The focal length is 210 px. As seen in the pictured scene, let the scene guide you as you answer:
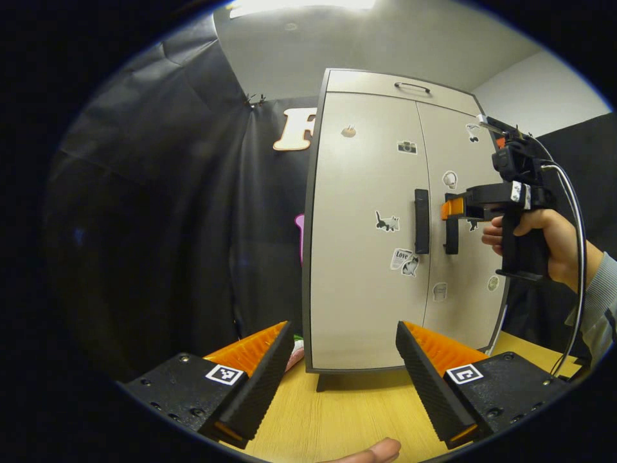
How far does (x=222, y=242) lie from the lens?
801 mm

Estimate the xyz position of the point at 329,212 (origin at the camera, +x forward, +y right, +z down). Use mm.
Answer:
(394, 40, -42)

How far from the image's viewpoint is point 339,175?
1.301ft

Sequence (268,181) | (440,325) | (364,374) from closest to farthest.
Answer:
(440,325), (364,374), (268,181)

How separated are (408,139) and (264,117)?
0.783m

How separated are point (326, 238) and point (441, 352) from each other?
0.322 metres

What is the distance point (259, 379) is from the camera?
0.235 ft

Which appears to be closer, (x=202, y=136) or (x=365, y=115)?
(x=365, y=115)

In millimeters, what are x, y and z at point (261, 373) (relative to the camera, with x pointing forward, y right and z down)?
(76, -27, 77)

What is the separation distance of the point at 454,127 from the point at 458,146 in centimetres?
7.2

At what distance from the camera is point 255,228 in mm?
836

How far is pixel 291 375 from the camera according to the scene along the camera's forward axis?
497mm

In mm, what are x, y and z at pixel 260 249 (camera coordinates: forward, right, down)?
(833, -200, 81)

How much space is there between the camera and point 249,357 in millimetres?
92

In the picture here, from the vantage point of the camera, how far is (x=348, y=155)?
0.398 m

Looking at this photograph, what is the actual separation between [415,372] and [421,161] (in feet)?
1.465

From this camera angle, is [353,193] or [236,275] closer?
[353,193]

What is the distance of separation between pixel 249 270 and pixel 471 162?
0.889 m

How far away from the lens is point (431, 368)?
6.4 cm

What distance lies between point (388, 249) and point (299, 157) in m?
0.624

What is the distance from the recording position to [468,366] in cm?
5.1

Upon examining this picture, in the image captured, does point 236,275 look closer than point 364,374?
No

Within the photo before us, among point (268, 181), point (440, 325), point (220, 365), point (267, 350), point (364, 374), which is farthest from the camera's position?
point (268, 181)
